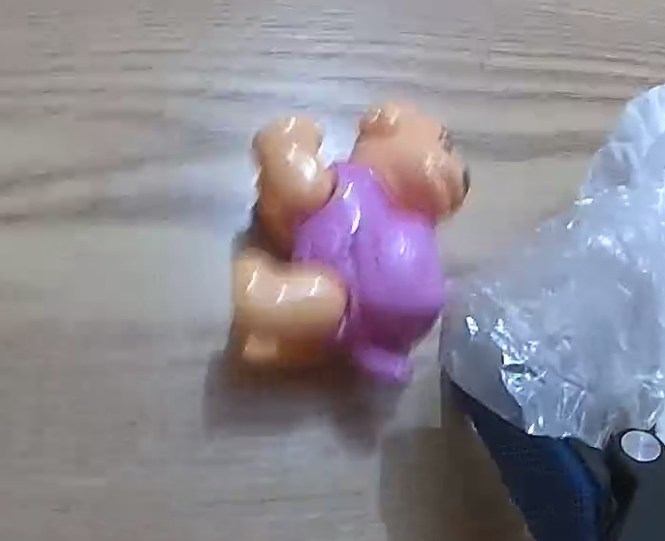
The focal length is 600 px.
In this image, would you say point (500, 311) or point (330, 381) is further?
point (330, 381)

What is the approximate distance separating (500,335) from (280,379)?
5.1 centimetres

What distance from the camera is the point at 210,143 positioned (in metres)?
0.153

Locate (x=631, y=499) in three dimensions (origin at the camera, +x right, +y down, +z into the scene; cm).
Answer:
(4.4, 3.4, 7.4)

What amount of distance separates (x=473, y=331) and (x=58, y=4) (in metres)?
0.162

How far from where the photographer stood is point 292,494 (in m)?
0.119

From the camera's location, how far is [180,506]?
11.3 cm

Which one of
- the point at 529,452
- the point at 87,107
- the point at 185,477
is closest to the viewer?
the point at 529,452

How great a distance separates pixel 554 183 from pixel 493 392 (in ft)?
0.301

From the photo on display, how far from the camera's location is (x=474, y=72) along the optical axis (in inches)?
7.34

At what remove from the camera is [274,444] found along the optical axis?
12.3 centimetres

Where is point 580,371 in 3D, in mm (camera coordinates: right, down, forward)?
(44, 19, 97)

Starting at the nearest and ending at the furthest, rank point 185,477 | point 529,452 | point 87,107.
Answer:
point 529,452
point 185,477
point 87,107

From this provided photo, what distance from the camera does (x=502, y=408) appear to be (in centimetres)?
10.0

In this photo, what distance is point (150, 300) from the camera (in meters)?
0.131

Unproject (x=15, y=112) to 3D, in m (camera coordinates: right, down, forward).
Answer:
(-0.088, -0.042, 0.145)

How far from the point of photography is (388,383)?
0.134m

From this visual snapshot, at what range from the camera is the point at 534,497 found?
0.090 m

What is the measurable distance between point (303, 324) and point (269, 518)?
0.138ft

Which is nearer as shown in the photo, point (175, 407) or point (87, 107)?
point (175, 407)

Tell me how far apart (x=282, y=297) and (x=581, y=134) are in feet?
0.416

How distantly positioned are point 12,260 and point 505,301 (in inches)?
4.27

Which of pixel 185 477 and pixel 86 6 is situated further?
pixel 86 6
